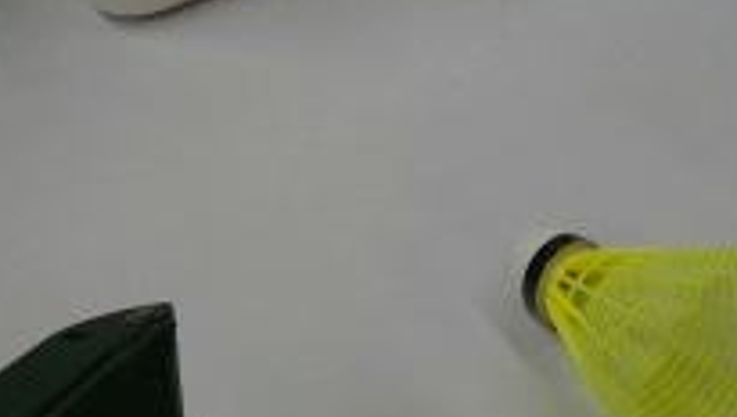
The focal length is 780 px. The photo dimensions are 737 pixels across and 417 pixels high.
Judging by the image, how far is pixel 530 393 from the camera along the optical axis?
20.7cm

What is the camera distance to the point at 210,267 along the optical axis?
26.4 centimetres

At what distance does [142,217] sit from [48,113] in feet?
0.281

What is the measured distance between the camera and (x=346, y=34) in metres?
0.348

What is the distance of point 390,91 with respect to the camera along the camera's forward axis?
1.027 feet

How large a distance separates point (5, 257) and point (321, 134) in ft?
0.381

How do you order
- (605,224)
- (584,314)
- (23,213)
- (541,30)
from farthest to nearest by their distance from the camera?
(541,30)
(23,213)
(605,224)
(584,314)

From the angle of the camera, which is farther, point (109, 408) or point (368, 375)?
point (368, 375)

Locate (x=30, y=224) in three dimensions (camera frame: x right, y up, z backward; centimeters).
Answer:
(-11.7, -0.7, -29.6)

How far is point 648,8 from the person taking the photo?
324 millimetres

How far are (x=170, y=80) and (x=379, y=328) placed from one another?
16.5 centimetres

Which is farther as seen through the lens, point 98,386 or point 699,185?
point 699,185

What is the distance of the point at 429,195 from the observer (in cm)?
26.8

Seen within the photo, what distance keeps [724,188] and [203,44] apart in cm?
22.8

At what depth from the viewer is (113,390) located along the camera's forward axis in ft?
0.265

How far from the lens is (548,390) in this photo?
20.6 cm

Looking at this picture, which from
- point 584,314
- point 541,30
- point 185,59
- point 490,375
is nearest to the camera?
point 584,314

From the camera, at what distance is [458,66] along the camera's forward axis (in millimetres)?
318

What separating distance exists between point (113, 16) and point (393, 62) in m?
0.145

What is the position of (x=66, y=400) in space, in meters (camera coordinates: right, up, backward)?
(-0.027, -0.018, -0.075)

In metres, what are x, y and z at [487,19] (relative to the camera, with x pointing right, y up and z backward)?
(0.052, 0.080, -0.338)

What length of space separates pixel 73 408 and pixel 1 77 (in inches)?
12.90

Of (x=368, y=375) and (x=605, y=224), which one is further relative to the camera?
(x=605, y=224)
